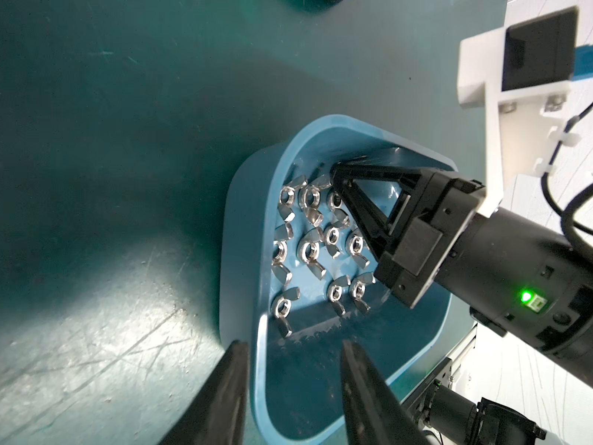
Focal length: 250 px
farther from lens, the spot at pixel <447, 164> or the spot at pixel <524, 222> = spot at pixel <447, 164>
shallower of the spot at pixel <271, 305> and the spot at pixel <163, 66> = spot at pixel <163, 66>
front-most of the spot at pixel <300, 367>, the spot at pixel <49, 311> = spot at pixel <49, 311>
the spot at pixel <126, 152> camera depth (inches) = 4.7
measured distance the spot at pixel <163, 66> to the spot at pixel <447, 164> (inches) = 8.3
